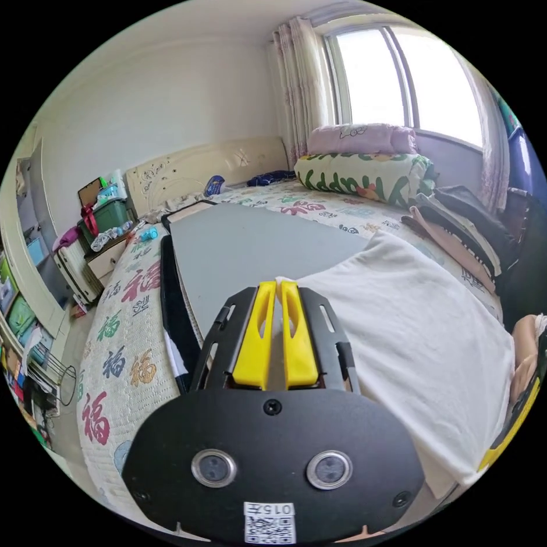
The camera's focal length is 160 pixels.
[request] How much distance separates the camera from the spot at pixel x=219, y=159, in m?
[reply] Roughly 1.868 metres.
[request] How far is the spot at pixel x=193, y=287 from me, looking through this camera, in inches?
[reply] Roughly 15.8 inches.
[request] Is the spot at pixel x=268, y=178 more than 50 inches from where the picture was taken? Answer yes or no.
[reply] Yes.
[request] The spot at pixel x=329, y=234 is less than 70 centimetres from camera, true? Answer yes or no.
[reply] Yes.
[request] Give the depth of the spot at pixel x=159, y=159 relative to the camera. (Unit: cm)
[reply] Roughly 147.7 centimetres.
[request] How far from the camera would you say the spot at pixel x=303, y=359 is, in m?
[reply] Roughly 0.066 metres.
